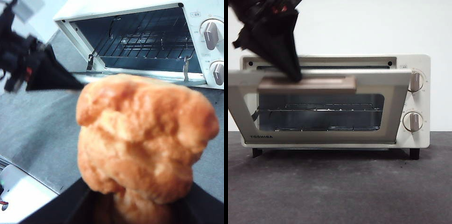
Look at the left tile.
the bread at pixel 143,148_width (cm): 4.5
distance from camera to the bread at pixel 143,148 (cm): 7.2
